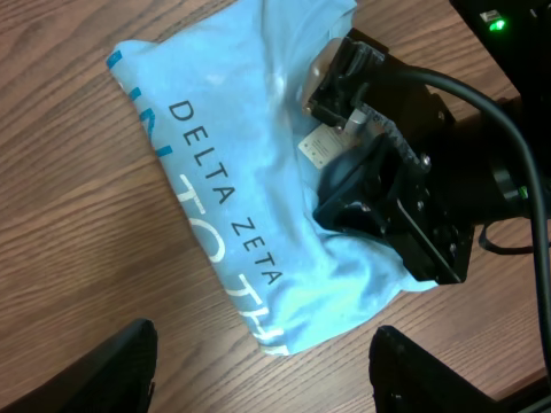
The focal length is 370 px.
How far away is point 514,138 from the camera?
0.524ft

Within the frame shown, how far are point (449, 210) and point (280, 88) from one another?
14.5 centimetres

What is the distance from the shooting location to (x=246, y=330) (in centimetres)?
32.7

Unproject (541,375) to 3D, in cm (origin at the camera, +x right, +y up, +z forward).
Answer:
(27.6, -17.6, 39.0)

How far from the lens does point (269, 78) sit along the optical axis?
271mm

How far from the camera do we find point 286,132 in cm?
27.4

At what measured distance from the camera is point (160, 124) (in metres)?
0.262

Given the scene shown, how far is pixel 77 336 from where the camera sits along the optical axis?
0.993 ft

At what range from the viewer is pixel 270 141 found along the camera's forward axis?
268mm

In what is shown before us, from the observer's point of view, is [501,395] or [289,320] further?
[501,395]

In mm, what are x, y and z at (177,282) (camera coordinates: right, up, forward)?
(-82, -64, 310)

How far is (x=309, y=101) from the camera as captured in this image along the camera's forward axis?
19.6 centimetres

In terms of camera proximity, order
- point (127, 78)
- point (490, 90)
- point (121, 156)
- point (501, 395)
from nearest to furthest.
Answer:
point (127, 78) → point (121, 156) → point (490, 90) → point (501, 395)

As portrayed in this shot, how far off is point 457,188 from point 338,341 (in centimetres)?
20.7

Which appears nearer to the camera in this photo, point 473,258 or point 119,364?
point 119,364

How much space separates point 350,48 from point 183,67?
127 mm

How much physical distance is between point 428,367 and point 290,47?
0.255 m
